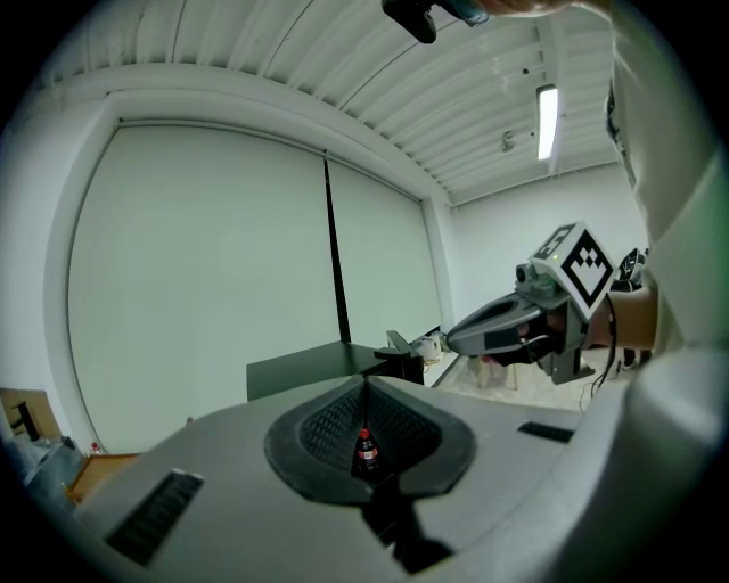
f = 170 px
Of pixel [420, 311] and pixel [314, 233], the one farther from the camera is pixel [420, 311].
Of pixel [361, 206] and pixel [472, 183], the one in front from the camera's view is pixel [361, 206].
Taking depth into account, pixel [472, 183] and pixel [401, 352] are 3.7m apart.
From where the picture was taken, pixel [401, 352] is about 0.4m away.
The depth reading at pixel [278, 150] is 1.1m.
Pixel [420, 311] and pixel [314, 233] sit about 1.6m from each other.
